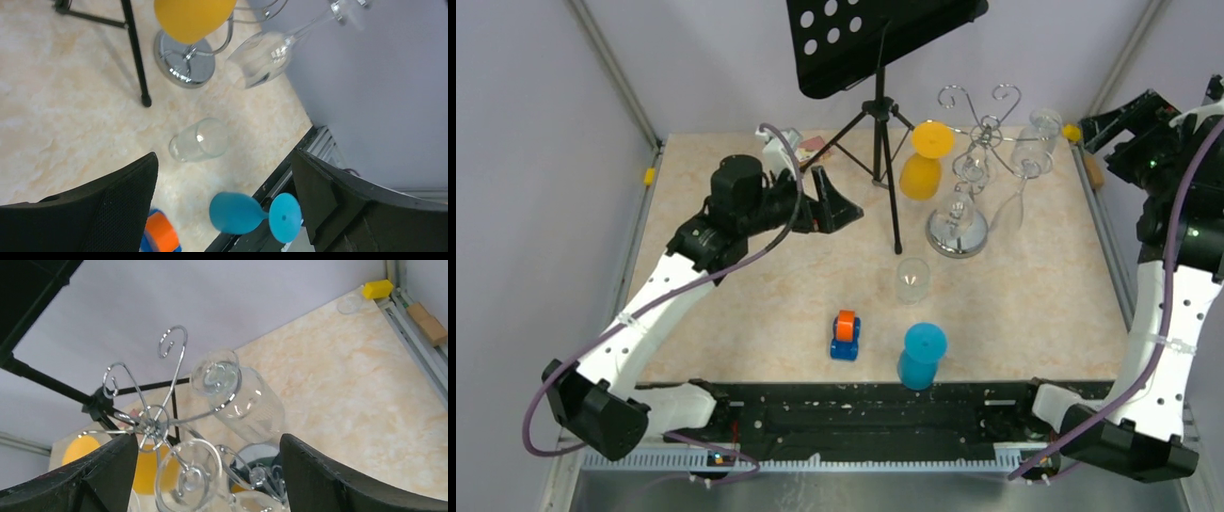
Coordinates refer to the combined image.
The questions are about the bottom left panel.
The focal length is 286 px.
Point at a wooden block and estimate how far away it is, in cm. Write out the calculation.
Position in the image: (428, 322)
Opposite edges: (425, 318), (443, 343)
Size in pixels = sqrt((443 - 425)^2 + (343 - 318)^2) = 31 px
Physical size ≈ 5.9 cm
Distance from the camera = focal length * physical size / size in pixels = 286 * 5.9 / 31 = 54.4 cm
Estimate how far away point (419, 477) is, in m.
0.438
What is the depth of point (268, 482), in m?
0.547
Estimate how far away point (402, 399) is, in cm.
49.4
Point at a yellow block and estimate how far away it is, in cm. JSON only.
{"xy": [377, 288], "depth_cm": 59.1}
